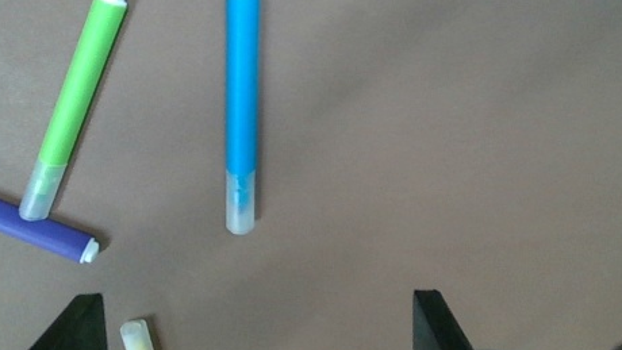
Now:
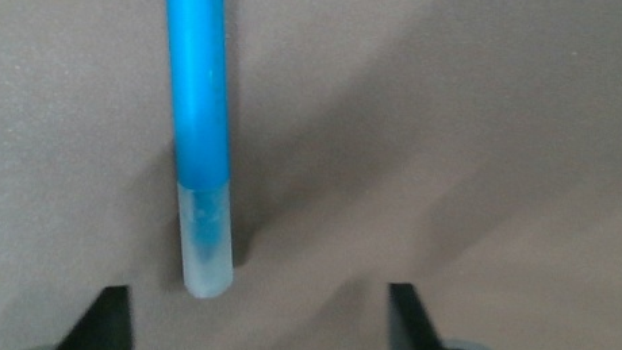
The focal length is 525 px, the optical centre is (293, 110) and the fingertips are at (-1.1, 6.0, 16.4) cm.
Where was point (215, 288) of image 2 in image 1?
[244, 229]
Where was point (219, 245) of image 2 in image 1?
[247, 205]
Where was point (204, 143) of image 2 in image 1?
[242, 150]
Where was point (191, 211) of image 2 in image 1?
[233, 186]
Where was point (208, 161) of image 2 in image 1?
[244, 160]
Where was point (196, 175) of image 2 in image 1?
[237, 167]
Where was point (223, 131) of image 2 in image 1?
[253, 144]
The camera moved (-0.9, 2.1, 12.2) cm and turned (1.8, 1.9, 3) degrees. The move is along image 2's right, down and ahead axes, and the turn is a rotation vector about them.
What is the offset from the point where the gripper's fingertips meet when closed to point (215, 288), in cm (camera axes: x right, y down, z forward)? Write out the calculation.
In image 1: (244, 229)
Lens distortion: small
Without the rotation = (244, 229) rotated by (-1.8, -1.9, -3) degrees = (233, 250)
Shift in y = 250 - 288 = -38 px
Pixels from centre = 250 - 110 = 140 px
Depth = (focal length · move down - pixels from centre · move ahead) / shift = (525 · 2.1 - 140 · 12.2) / (-38) = (1102.5 - 1708) / (-38) = -605.5 / (-38) = 15.9 cm
Right of the camera = (x - centre x) · depth / focal length = (215 - 293) · 15.9 / 525 = -2.4 cm
Down from the camera = (y - centre y) · depth / focal length = (288 - 110) · 15.9 / 525 = 5.4 cm
From the fingertips = (right, down, depth) - fingertips = (-2.4, 5.4, 15.9) - (-1.1, 6.0, 16.4) = (-1.3, -0.6, -0.5) cm
Would closing now pinch that exact spot? yes
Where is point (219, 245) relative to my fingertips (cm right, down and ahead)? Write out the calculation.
In image 1: (247, 205)
Lens distortion: small
Without the rotation = (247, 205) rotated by (-1.8, -1.9, -3) degrees = (235, 225)
Shift in y = 225 - 245 = -20 px
Pixels from centre = 225 - 110 = 115 px
Depth = (focal length · move down - pixels from centre · move ahead) / shift = (525 · 2.1 - 115 · 12.2) / (-20) = (1102.5 - 1403) / (-20) = -300.5 / (-20) = 15.0 cm
Right of the camera = (x - centre x) · depth / focal length = (219 - 293) · 15.0 / 525 = -2.1 cm
Down from the camera = (y - centre y) · depth / focal length = (245 - 110) · 15.0 / 525 = 3.9 cm
From the fingertips = (right, down, depth) - fingertips = (-2.1, 3.9, 15.0) - (-1.1, 6.0, 16.4) = (-1.0, -2.1, -1.4) cm
Would closing now pinch that exact spot? no
